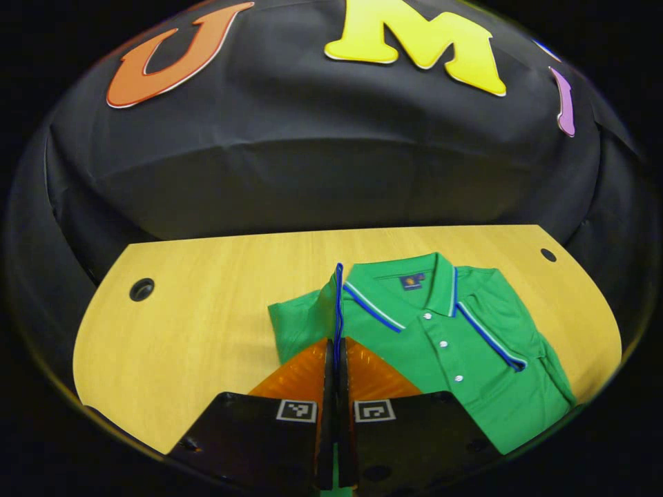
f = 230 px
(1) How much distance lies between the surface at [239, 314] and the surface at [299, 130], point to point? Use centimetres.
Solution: Roughly 29.4 cm
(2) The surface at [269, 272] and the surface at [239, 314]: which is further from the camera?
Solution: The surface at [269, 272]
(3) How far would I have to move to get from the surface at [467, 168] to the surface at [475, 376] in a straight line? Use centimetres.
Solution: Roughly 38.4 cm
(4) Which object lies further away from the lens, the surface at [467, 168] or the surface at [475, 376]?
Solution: The surface at [467, 168]
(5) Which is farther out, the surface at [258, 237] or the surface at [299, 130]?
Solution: The surface at [258, 237]
